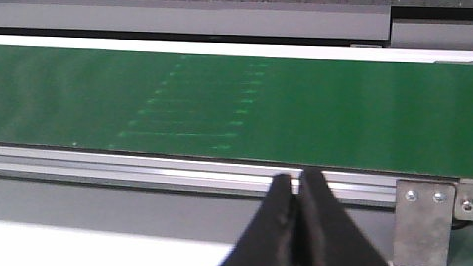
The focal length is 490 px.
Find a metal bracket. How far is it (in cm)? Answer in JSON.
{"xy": [425, 203], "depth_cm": 29.3}
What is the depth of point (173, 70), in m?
0.421
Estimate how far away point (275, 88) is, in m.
0.388
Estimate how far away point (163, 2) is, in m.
0.629
